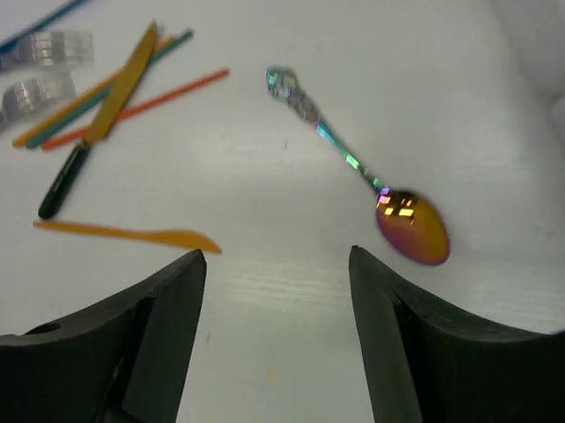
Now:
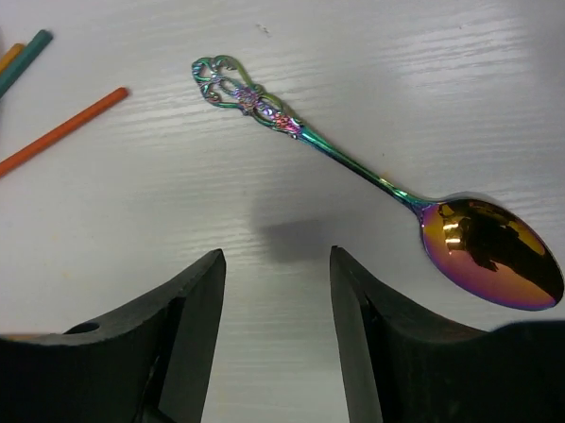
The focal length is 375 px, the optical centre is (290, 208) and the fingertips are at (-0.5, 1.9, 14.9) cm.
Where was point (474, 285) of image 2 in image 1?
[403, 248]
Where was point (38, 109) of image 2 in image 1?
[170, 75]
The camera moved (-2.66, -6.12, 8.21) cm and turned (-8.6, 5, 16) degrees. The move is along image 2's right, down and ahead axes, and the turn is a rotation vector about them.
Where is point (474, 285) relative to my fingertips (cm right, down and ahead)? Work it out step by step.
Match in image 1: (403, 248)
Lens distortion: small
With the camera's turn undone = (403, 248) rotated by (8.6, -5, -16) degrees = (367, 164)
Parallax in y = 164 - 285 = -121 px
Pixels from centre = 164 - 208 = -44 px
Depth = (focal length × move down - pixels from centre × move ahead) / parallax = (375 × (-6.12) - (-44) × 8.21) / (-121) = (-2295 - (-361.24)) / (-121) = -1933.76 / (-121) = 16.0 cm
Right of the camera ≈ 8.0 cm
Down from the camera ≈ 3.3 cm
From the fingertips = (right, down, depth) - fingertips = (8.0, 3.3, 16.0) - (-0.5, 1.9, 14.9) = (8.5, 1.4, 1.1) cm
Between the fingers? no
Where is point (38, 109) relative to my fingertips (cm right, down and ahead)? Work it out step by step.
Match in image 1: (170, 75)
Lens distortion: small
With the camera's turn undone = (170, 75) rotated by (8.6, -5, -16) degrees = (80, 50)
Parallax in y = 50 - 109 = -59 px
Pixels from centre = 50 - 208 = -158 px
Depth = (focal length × move down - pixels from centre × move ahead) / parallax = (375 × (-6.12) - (-158) × 8.21) / (-59) = (-2295 - (-1297.18)) / (-59) = -997.82 / (-59) = 16.9 cm
Right of the camera = (x - centre x) × depth / focal length = (38 - 290) × 16.9 / 375 = -11.4 cm
Down from the camera = (y - centre y) × depth / focal length = (109 - 208) × 16.9 / 375 = -4.5 cm
From the fingertips = (right, down, depth) - fingertips = (-11.4, -4.5, 16.9) - (-0.5, 1.9, 14.9) = (-10.9, -6.4, 2.0) cm
Between the fingers? no
